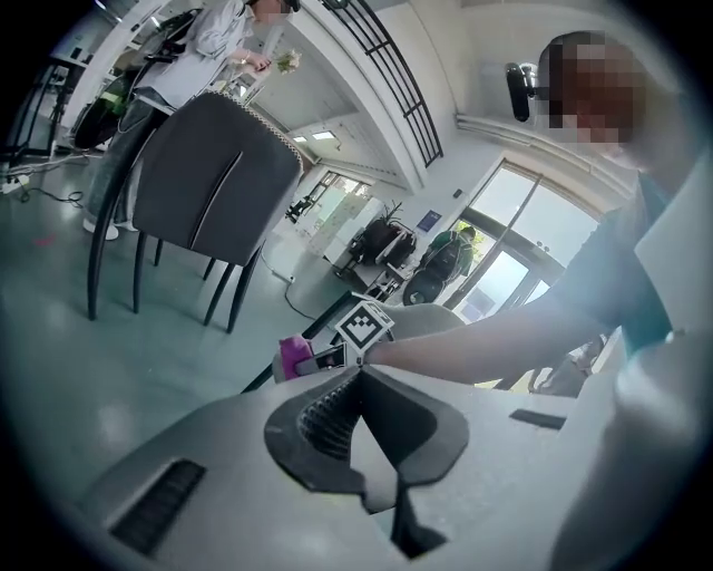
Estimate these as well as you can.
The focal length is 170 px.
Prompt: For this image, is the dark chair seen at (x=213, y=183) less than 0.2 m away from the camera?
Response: no

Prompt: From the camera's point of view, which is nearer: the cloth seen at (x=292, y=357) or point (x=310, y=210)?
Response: The cloth seen at (x=292, y=357) is nearer the lens.

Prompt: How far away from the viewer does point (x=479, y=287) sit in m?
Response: Looks like 2.57 m.

